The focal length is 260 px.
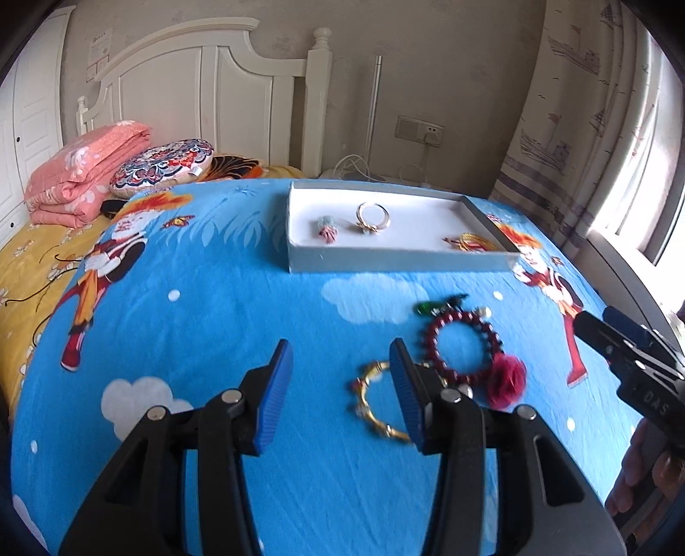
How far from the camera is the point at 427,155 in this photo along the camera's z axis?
871 millimetres

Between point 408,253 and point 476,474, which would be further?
point 408,253

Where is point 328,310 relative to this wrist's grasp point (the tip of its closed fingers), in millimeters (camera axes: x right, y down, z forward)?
(-11, -11, 93)

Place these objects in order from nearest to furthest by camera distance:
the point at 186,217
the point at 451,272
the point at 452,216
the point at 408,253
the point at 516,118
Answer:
the point at 408,253 < the point at 451,272 < the point at 186,217 < the point at 452,216 < the point at 516,118

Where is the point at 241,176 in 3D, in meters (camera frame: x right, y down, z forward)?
(-0.320, -0.337, 0.757)

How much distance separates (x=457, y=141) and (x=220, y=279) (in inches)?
37.59

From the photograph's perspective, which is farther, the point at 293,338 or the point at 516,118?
the point at 516,118

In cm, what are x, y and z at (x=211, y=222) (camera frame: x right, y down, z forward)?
(-16.8, -7.7, 30.6)

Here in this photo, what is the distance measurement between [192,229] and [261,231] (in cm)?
9.4

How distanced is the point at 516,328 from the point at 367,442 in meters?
0.193

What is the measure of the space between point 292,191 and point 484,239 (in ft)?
0.904

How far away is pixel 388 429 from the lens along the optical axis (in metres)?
0.146

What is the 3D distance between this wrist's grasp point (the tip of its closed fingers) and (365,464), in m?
0.078

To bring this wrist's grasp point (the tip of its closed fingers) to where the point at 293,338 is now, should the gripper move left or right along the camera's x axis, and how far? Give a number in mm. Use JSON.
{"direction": "left", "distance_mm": 36}

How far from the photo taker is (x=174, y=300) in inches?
8.18

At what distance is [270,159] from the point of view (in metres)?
0.915

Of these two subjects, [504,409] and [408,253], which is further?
[408,253]

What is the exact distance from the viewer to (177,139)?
85.7 centimetres

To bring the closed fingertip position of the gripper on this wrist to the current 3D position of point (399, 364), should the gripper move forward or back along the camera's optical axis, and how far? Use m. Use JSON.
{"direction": "back", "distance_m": 0.030}

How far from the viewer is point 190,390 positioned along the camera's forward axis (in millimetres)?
152

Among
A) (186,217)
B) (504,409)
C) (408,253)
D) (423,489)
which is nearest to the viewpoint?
(423,489)

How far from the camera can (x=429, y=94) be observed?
2.364 feet

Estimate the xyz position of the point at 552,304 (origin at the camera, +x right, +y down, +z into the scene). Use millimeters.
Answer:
(277, 30, 264)

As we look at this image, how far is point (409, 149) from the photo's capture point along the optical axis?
86.8 cm

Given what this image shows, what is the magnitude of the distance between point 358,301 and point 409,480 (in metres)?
0.154

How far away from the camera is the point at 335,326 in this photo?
0.211 metres

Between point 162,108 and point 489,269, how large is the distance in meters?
1.299
